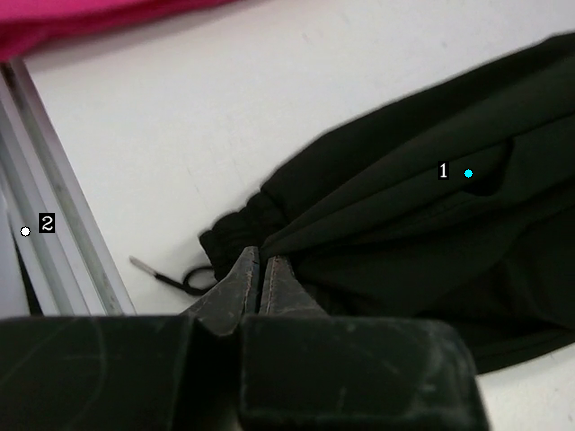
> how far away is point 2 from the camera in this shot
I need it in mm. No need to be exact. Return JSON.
{"value_mm": 253}
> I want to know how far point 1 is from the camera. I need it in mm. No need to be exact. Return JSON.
{"value_mm": 179}
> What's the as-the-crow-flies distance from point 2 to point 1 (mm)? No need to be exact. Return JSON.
{"value_mm": 292}
